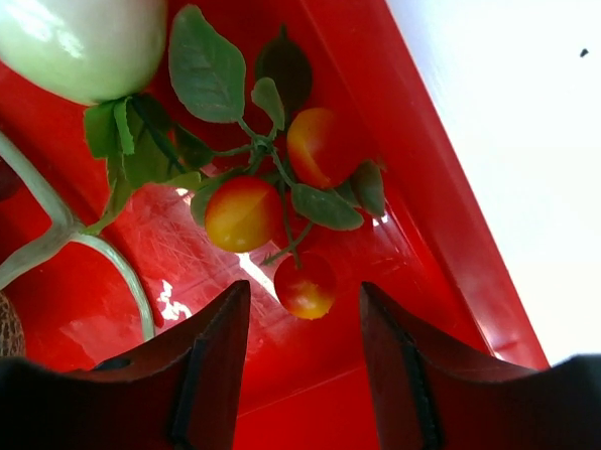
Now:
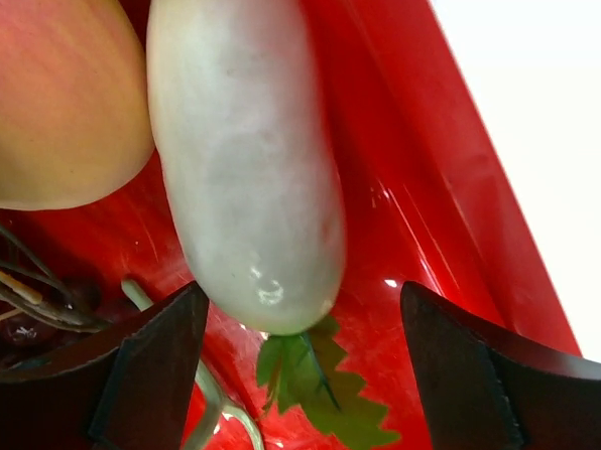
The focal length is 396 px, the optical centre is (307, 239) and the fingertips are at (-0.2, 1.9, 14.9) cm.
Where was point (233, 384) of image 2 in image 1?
[93, 213]
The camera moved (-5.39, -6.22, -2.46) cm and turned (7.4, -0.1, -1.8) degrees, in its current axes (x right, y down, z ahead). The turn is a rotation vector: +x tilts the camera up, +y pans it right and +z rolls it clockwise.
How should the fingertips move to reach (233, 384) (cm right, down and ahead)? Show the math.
Match in image 1: (93, 213)
Lens distortion: small
With the camera's turn undone = (93, 213) rotated by (-7.4, 0.1, 1.8) degrees = (94, 258)
Disparity in x = 94 − 233 = -139 px
Pixels from centre = 94 − 307 = -213 px
Depth = (focal length × move right − pixels from centre × move ahead) / disparity = (396 × (-5.39) − (-213) × (-2.46)) / (-139) = (-2134.44 − 523.98) / (-139) = -2658.42 / (-139) = 19.1 cm
Right of the camera = (x − centre x) × depth / focal length = (233 − 307) × 19.1 / 396 = -3.6 cm
Down from the camera = (y − centre y) × depth / focal length = (384 − 239) × 19.1 / 396 = 7.0 cm
Offset = (right, down, depth) − fingertips = (-3.6, 7.0, 19.1) − (-0.2, 1.9, 14.9) = (-3.4, 5.1, 4.2) cm
If I closed now, would that point be between the fingertips? no
